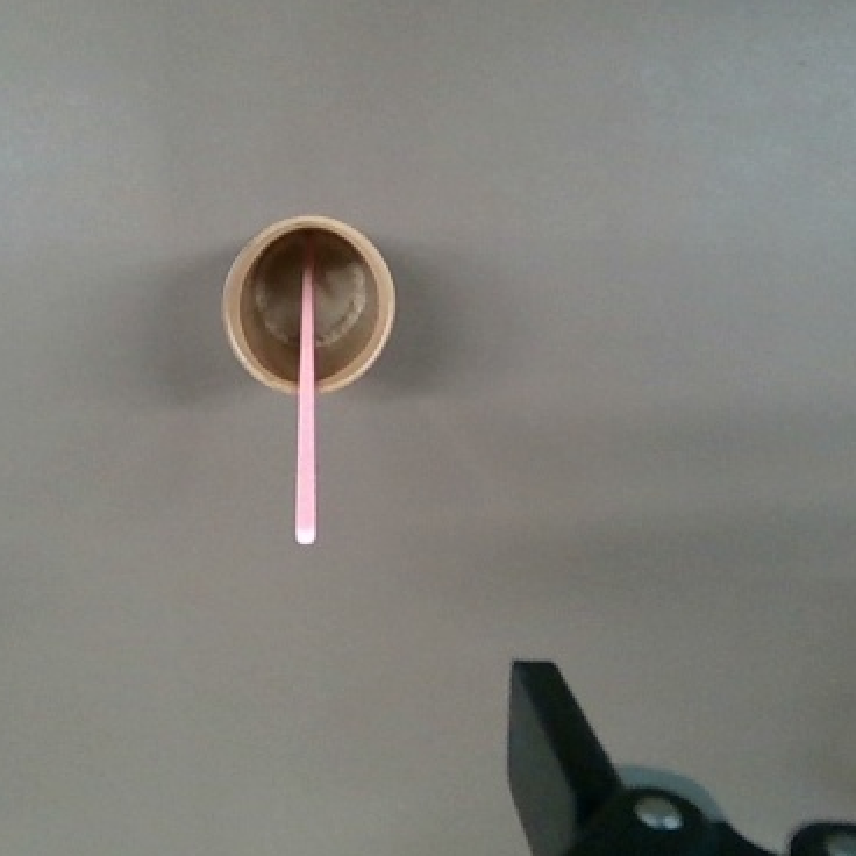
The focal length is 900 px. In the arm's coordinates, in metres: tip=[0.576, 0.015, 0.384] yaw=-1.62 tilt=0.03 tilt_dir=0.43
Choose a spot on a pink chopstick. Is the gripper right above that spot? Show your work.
Pink chopstick: pixel (310, 394)
Spot straight below the gripper: (298, 396)
Gap right in the picture ≈ 0.009 m
Gap up in the picture ≈ 0.018 m
Picture right, in the arm's axes = (cos(yaw), sin(yaw)) = (cos(-1.62), sin(-1.62)) = (-0.049, -0.999)
Picture up, in the arm's axes = (-sin(yaw), cos(yaw)) = (0.999, -0.049)
Move = gap right × picture right + gap up × picture up = 0.009 × (-0.049, -0.999) + 0.018 × (0.999, -0.049) = (0.018, -0.010) m
New position = tip + move = (0.576, 0.015) + (0.018, -0.010) = (0.594, 0.005) m
Distance to move = √(0.018² + (-0.010)²) = 0.021 m
Lined up (within 0.02 m)? 0.021 ≥ 0.02, so no
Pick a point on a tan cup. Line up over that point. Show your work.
Tan cup: pixel (366, 336)
Spot straight below the gripper: (298, 396)
Gap right in the picture ≈ 0.037 m
Gap up in the picture ≈ 0.042 m
Picture right, in the arm's axes = (cos(yaw), sin(yaw)) = (cos(-1.62), sin(-1.62)) = (-0.049, -0.999)
Picture up, in the arm's axes = (-sin(yaw), cos(yaw)) = (0.999, -0.049)
Move = gap right × picture right + gap up × picture up = 0.037 × (-0.049, -0.999) + 0.042 × (0.999, -0.049) = (0.040, -0.039) m
New position = tip + move = (0.576, 0.015) + (0.040, -0.039) = (0.616, -0.024) m
Distance to move = √(0.040² + (-0.039)²) = 0.056 m
Already lined up (within 0.02 m)? 0.056 ≥ 0.02, so no
